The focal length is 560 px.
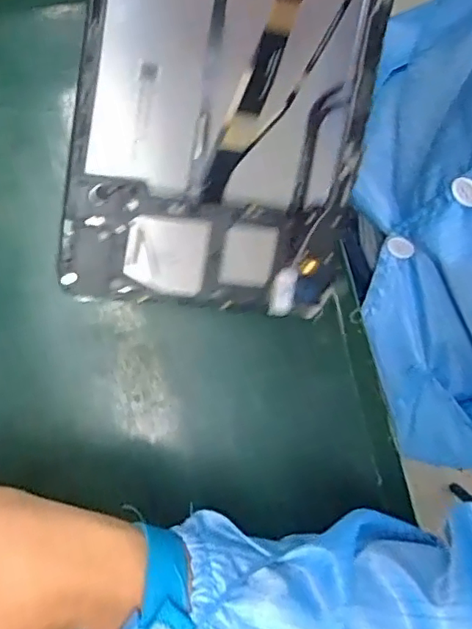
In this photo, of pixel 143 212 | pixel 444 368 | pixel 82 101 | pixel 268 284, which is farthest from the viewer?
pixel 444 368

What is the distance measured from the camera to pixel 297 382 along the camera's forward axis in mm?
374

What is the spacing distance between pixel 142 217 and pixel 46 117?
0.131 m

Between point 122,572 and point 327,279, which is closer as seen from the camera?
point 122,572

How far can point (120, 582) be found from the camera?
0.272 metres

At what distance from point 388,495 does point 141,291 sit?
0.663ft

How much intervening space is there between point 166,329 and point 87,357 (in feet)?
0.176

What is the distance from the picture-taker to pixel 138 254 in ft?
0.968

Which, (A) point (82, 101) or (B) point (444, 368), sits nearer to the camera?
(A) point (82, 101)

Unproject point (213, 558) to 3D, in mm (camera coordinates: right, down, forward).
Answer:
(-13, 110, 294)

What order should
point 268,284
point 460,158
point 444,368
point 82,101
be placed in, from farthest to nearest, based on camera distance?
point 444,368
point 460,158
point 268,284
point 82,101

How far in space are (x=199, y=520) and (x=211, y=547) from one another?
0.078 feet

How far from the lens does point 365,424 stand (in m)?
0.380

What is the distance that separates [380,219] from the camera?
1.530 ft

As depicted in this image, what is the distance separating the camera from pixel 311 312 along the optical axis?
0.331 meters

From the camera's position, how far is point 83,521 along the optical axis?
28.0 centimetres

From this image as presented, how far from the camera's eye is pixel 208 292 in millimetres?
314

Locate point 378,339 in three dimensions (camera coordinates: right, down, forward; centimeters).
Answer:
(11.6, 1.5, 50.3)

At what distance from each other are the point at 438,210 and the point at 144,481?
25.9 centimetres

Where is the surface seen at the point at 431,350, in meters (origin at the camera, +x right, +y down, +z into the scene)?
(0.159, 0.023, 0.506)

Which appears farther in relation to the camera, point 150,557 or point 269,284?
point 269,284

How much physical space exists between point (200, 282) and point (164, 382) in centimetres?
8.9

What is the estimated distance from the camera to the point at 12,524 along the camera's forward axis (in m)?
0.268
